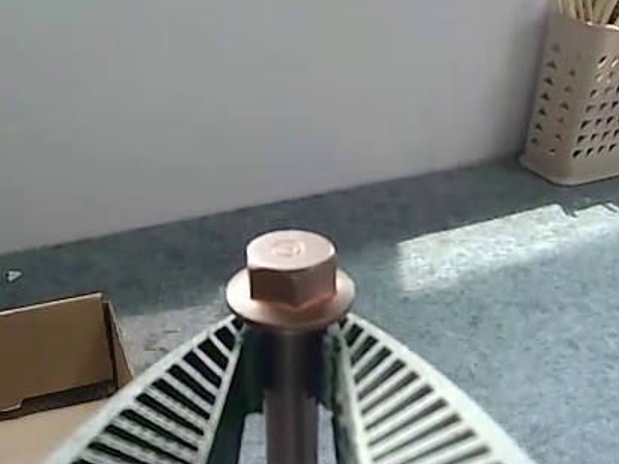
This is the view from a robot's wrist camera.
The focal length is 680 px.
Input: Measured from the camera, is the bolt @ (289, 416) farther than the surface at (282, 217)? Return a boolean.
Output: false
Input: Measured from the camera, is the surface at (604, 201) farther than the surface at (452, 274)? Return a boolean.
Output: true
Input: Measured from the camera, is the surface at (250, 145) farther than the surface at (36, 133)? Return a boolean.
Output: true
